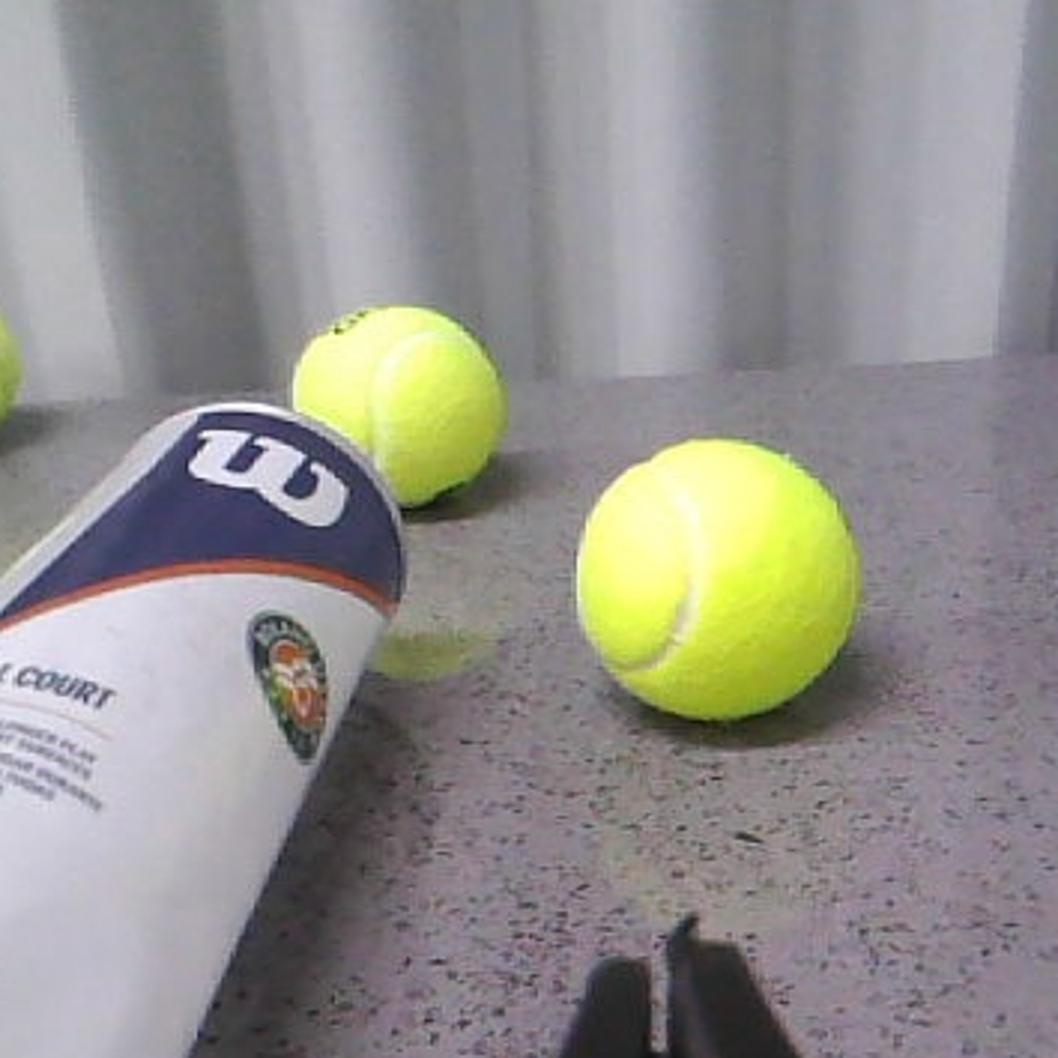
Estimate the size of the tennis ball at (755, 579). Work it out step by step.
Actual size ≈ 6.4 cm
Opposite edges: (578, 579), (859, 579)
Size in the image = 859 - 578 = 281 px
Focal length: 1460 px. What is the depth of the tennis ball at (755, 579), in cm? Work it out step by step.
Distance = focal length × actual size / size in the image = 1460 × 6.4 / 281 = 33.3 cm
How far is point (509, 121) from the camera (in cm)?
60.3
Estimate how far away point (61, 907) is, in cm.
19.7
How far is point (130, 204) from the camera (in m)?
0.595
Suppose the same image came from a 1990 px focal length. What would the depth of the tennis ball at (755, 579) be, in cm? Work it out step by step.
Distance = focal length × actual size / size in the image = 1990 × 6.4 / 281 = 45.3 cm
